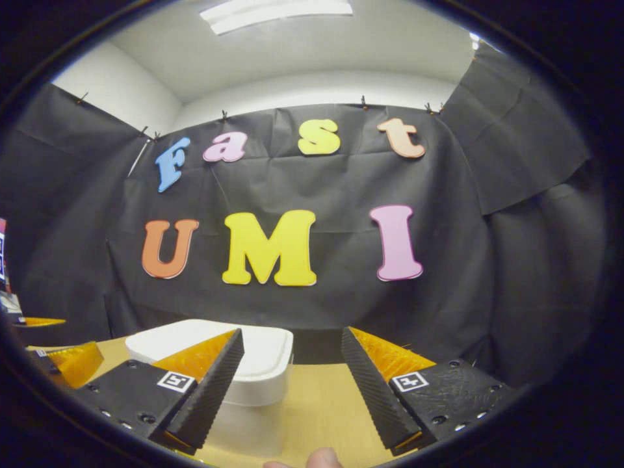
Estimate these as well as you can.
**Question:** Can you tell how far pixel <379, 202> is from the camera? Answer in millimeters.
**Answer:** 720

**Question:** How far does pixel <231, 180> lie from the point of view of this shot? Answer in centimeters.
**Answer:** 79.4

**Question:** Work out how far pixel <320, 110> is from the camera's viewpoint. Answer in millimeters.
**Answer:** 886

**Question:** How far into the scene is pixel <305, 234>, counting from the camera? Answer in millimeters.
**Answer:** 713

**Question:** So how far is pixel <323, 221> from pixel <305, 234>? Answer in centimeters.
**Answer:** 8.2

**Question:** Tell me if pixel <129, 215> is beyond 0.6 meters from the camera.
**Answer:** Yes

